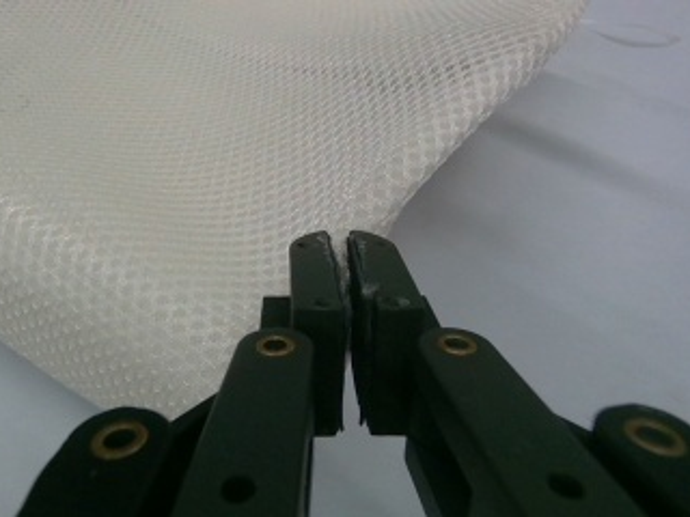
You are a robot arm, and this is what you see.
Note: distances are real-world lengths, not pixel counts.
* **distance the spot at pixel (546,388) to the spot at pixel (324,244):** 0.094 m
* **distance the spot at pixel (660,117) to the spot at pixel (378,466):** 0.181 m
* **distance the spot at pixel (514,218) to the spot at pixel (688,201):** 0.062 m
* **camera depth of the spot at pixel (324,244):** 0.104 m
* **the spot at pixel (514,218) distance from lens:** 0.183 m
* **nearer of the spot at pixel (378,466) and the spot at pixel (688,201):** the spot at pixel (378,466)
